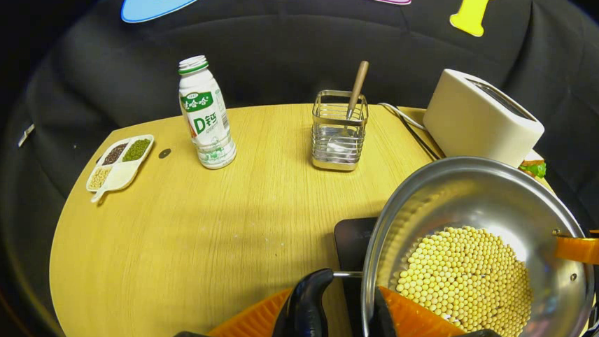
Operator: Locate the pot with one point. (Use "None" if it's out of view.)
Robot: [479, 251]
Operator: For my depth test, please say which of the white bottle and point [457, 158] is the farther object. (Use "None" if it's out of view.)
Robot: white bottle
Operator: If you measured straight from the worktop at [178, 244] to point [193, 194] with a ruler, what would you get? Answer in m. Roughly is fine. (Use "None" if it's out of view.)
Robot: 0.10
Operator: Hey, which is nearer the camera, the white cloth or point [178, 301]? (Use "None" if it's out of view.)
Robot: None
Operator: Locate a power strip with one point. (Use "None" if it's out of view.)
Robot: None
